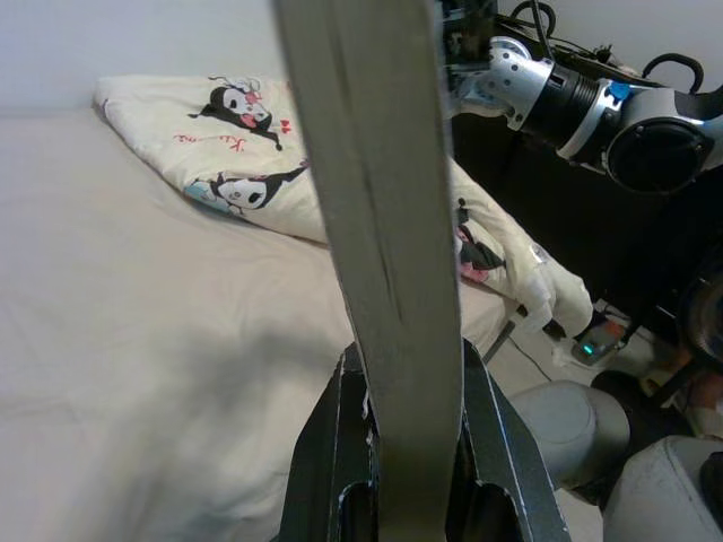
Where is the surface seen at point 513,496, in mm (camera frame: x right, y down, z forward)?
(20, 31, 62)

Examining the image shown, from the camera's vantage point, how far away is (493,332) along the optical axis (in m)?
0.854

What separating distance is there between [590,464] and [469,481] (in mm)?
330

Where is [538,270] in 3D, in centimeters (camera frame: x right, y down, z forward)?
(32.2, 0.2, 85.2)

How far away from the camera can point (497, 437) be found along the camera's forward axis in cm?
6.9

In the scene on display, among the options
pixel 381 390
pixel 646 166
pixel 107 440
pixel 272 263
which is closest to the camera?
pixel 381 390

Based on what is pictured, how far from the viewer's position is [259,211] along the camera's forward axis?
812 mm

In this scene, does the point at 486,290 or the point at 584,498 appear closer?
the point at 584,498

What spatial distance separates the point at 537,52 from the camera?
1.245 feet

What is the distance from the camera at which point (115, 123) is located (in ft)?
2.954

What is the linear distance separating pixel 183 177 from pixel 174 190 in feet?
0.136

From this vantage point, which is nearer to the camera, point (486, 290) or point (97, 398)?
point (97, 398)

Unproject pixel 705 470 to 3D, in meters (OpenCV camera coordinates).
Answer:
(0.197, 0.117, 0.264)

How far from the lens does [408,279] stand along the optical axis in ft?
0.197

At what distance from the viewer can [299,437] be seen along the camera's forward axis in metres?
0.071

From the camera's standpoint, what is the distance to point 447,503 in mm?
73

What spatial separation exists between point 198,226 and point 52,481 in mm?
460

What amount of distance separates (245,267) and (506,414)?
725 mm

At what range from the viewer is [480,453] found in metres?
0.066

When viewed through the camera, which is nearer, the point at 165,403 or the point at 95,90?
the point at 165,403

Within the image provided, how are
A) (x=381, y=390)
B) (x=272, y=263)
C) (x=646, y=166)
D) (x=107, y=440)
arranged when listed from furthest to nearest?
(x=272, y=263) → (x=107, y=440) → (x=646, y=166) → (x=381, y=390)

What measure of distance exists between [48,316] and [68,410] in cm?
14.8

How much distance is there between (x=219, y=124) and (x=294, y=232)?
33.8 cm
